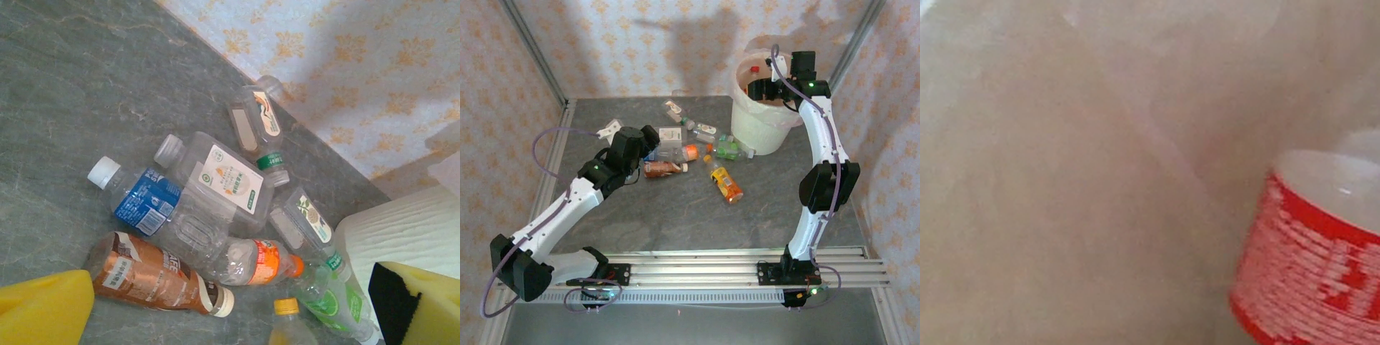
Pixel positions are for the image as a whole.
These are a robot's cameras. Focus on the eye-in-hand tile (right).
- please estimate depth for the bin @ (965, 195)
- About 13.5 centimetres.
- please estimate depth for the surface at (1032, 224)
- About 16.1 centimetres.
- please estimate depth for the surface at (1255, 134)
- About 21.6 centimetres.
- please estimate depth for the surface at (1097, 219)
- About 18.5 centimetres.
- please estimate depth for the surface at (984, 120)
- About 13.5 centimetres.
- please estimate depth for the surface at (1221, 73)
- About 18.9 centimetres.
